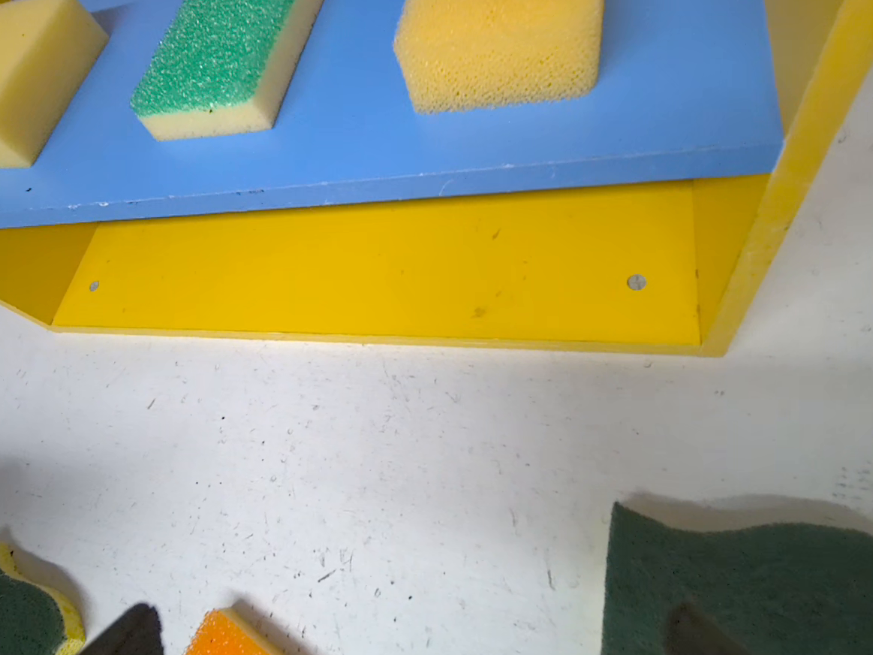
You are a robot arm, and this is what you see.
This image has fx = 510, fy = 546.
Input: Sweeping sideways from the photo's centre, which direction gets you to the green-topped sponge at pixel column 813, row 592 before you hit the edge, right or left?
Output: right
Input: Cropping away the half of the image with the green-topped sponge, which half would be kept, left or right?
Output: left
